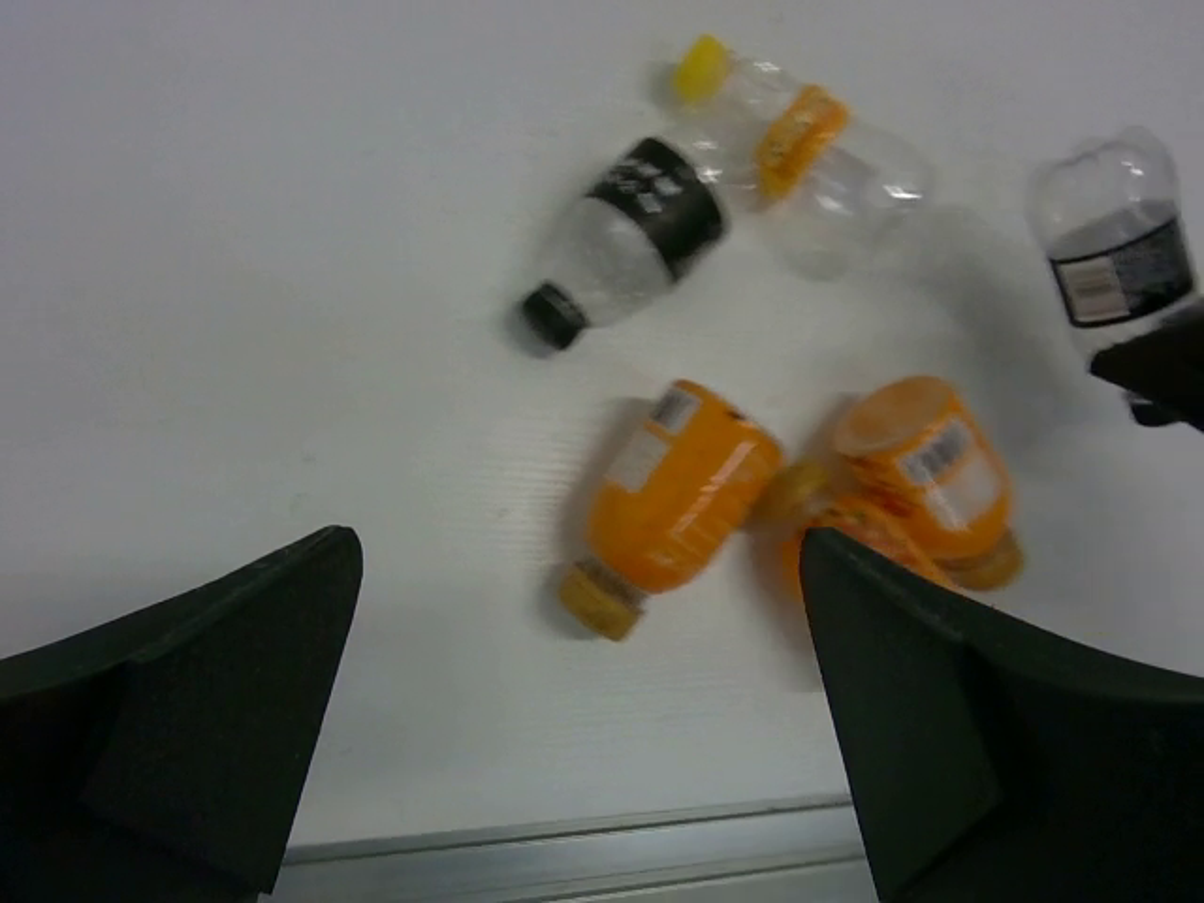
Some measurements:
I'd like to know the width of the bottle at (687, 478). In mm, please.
57 millimetres wide.

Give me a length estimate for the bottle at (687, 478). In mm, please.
115 millimetres.

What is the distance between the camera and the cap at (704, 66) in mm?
Approximately 379 millimetres.

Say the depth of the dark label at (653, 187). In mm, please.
That's 333 millimetres.

